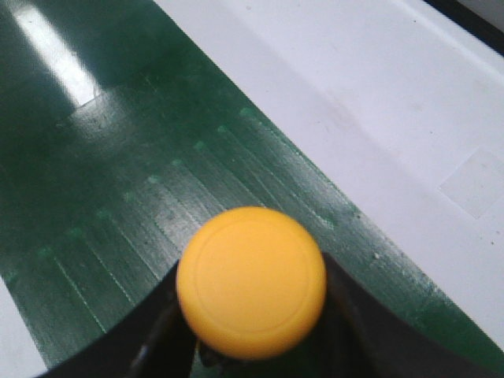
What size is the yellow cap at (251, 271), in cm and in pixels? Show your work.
Actual size ≈ 3.7 cm
Opposite edges: (251, 207), (251, 359)
Size in pixels = 359 - 207 = 152 px
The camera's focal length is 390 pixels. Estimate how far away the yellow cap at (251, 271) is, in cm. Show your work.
Depth = focal length · actual size / size in pixels = 390 · 3.7 / 152 = 9.5 cm
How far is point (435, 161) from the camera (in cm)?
26.7
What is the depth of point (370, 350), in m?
0.067
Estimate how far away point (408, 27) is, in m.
0.318
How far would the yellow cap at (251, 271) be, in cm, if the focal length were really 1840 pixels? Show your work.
Depth = focal length · actual size / size in pixels = 1840 · 3.7 / 152 = 44.8 cm
